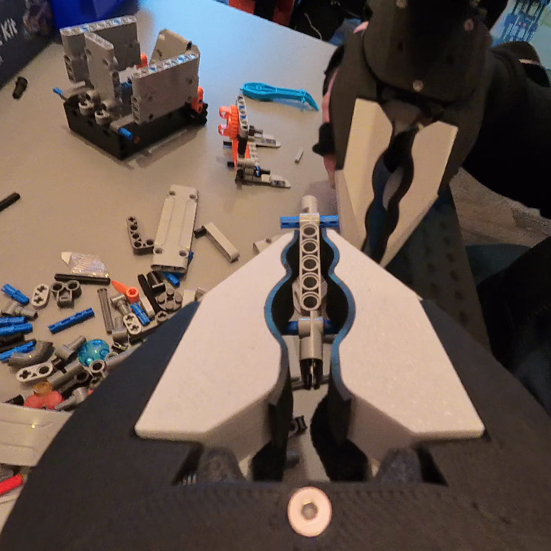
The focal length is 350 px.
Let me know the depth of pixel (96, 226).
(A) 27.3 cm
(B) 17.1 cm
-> (A) 27.3 cm
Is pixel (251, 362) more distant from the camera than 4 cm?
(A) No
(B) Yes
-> (B) Yes
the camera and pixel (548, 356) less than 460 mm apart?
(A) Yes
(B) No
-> (A) Yes
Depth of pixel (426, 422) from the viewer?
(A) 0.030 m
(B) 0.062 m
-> (B) 0.062 m
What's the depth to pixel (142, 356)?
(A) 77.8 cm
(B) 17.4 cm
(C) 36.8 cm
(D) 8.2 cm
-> (D) 8.2 cm
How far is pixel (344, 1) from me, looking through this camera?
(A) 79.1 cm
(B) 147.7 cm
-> (B) 147.7 cm
